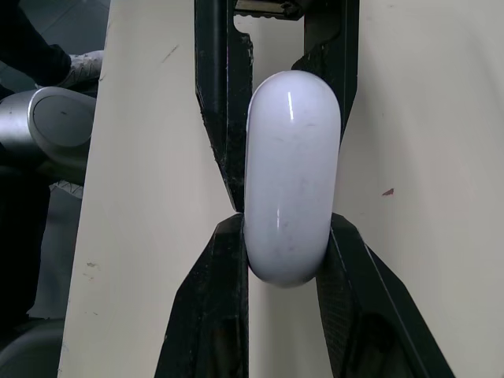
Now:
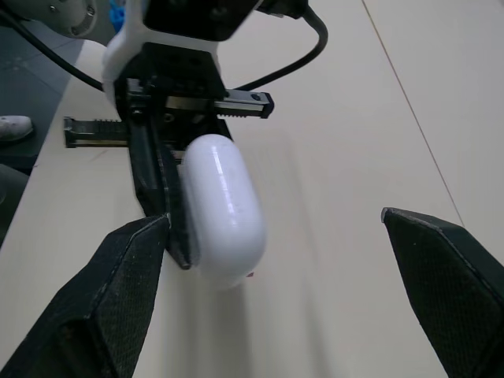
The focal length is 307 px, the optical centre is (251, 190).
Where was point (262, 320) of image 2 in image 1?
[432, 247]
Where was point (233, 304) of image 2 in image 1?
[388, 228]
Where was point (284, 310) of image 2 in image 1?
[463, 233]
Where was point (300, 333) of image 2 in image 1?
[491, 264]
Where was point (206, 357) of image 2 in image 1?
hidden
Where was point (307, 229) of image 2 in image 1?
[486, 115]
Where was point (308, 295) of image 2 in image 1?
[498, 211]
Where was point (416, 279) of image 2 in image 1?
on the gripper
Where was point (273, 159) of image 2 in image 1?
[420, 16]
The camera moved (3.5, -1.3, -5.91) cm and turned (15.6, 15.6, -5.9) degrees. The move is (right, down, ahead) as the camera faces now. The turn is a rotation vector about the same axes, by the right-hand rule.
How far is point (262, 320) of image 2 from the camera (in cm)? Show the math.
Same point in image 1: (432, 247)
Lens distortion: small
Corrected for the turn = (432, 247) rotated by (-15.6, -15.6, 5.9) degrees = (333, 343)
Shift in x = 333 - 262 = 71 px
Pixels from centre = 333 - 251 = 82 px
Depth = (focal length * move right - pixels from centre * move ahead) / shift = (307 * 3.5 - 82 * (-5.91)) / 71 = (1074.5 - (-484.62)) / 71 = 1559.12 / 71 = 22.0 cm
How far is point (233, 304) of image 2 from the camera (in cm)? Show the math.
Same point in image 1: (388, 228)
Lens distortion: small
Corrected for the turn = (388, 228) rotated by (-15.6, -15.6, 5.9) degrees = (294, 322)
Shift in x = 294 - 233 = 61 px
Pixels from centre = 294 - 251 = 43 px
Depth = (focal length * move right - pixels from centre * move ahead) / shift = (307 * 3.5 - 43 * (-5.91)) / 61 = (1074.5 - (-254.13)) / 61 = 1328.63 / 61 = 21.8 cm
